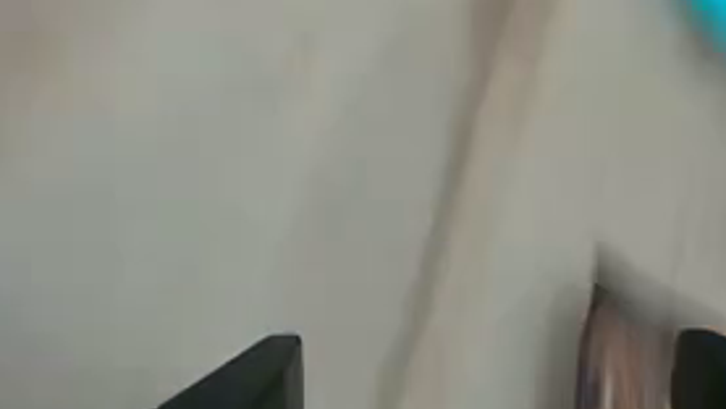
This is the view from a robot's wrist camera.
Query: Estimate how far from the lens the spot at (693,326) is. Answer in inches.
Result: Its depth is about 7.6 inches.
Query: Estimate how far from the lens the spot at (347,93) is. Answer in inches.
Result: Its depth is about 7.3 inches.
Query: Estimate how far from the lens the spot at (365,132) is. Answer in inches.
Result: Its depth is about 7.2 inches.
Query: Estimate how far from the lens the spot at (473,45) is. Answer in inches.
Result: Its depth is about 8.0 inches.
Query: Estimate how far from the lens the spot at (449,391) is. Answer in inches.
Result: Its depth is about 6.6 inches.
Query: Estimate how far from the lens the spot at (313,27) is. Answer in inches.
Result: Its depth is about 7.5 inches.
